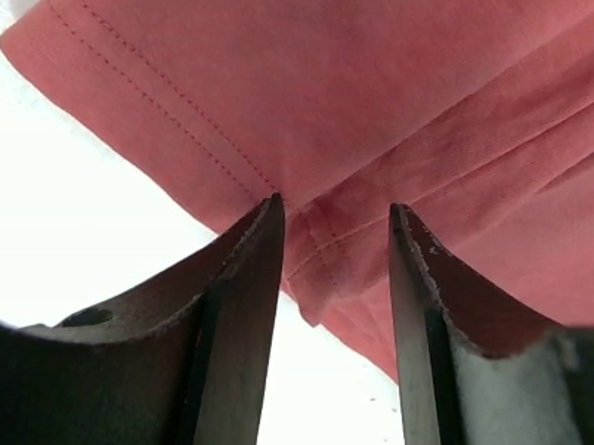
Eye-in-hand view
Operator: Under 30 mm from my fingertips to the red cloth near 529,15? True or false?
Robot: false
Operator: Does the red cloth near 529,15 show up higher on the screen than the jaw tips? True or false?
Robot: true
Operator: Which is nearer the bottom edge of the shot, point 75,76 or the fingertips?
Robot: the fingertips
